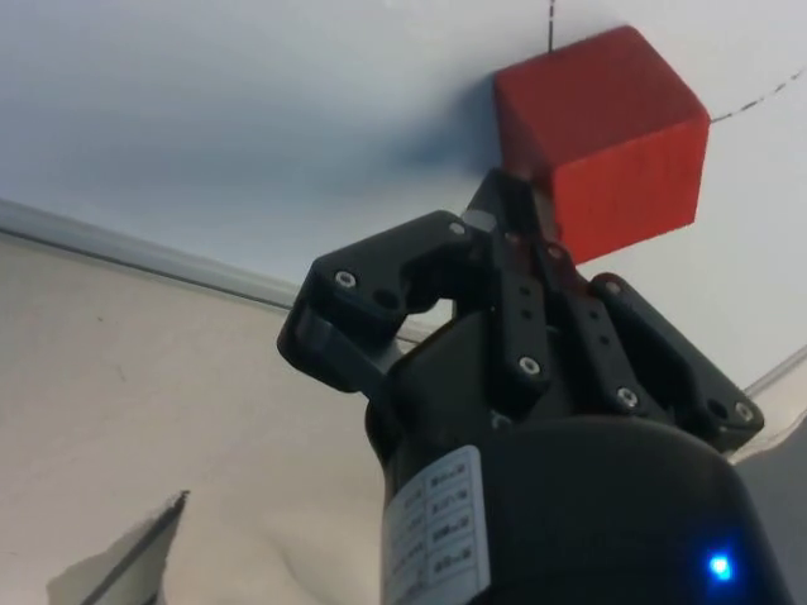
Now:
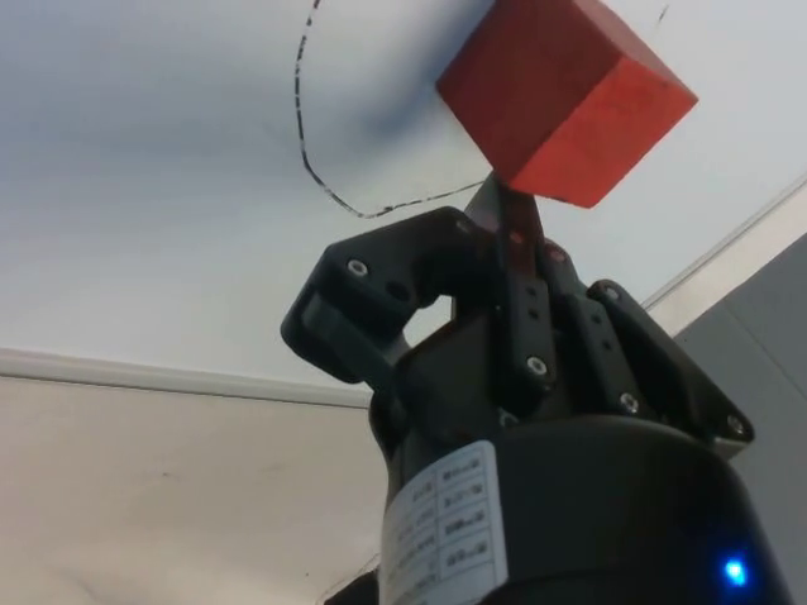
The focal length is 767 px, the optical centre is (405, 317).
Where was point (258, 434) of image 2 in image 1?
hidden
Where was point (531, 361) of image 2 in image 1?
moved
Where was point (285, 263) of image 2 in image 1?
hidden
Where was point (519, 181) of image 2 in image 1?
moved
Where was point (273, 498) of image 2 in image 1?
hidden
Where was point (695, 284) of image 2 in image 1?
out of view
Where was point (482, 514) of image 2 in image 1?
moved
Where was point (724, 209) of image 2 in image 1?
out of view
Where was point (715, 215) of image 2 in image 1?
out of view
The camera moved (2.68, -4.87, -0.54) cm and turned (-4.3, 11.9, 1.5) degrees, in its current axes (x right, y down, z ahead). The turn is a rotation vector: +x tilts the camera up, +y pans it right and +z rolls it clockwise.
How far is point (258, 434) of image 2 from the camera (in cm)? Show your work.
Same point in image 1: hidden, so can't triangulate
Depth ≈ 44.4 cm
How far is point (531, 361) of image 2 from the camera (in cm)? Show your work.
Same point in image 1: it moved, so can't triangulate
Depth ≈ 14.6 cm
